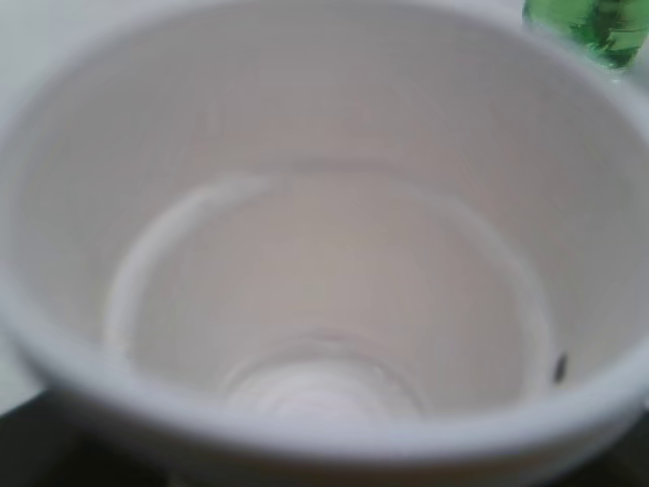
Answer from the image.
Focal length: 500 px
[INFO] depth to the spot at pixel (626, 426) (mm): 68
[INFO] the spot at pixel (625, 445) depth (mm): 61
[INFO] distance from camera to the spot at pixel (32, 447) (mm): 62
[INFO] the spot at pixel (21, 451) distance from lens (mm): 61
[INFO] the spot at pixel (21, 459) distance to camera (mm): 59
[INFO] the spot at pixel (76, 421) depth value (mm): 69
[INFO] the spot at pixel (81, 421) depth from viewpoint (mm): 69
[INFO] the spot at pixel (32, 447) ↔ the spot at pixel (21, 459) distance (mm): 3
